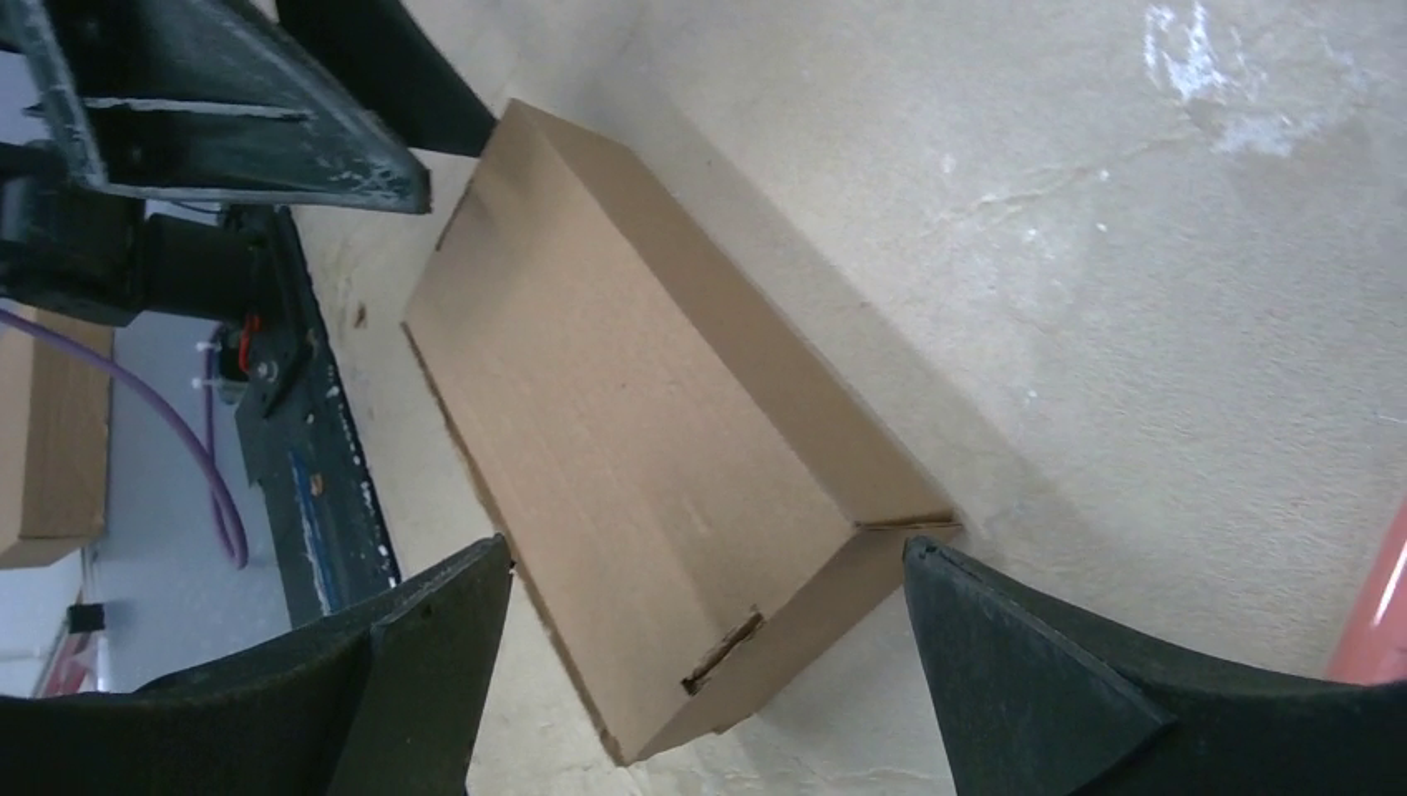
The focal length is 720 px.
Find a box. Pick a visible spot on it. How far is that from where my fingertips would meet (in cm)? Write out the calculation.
Where the fingertips would meet: pixel (707, 535), depth ≈ 14.8 cm
Box: pixel (705, 496), depth ≈ 16.7 cm
Ahead = object depth - fingertip depth = 16.7 - 14.8 = 1.9 cm
Right of the fingertips ≈ -0.1 cm
Down from the fingertips ≈ -0.6 cm
Straight-line distance = sqrt(ahead^2 + right^2 + down^2) = sqrt(1.9^2 + (-0.1)^2 + (-0.6)^2) = 2.0 cm
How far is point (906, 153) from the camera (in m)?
0.197
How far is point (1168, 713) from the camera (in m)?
0.064
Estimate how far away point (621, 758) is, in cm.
18.0
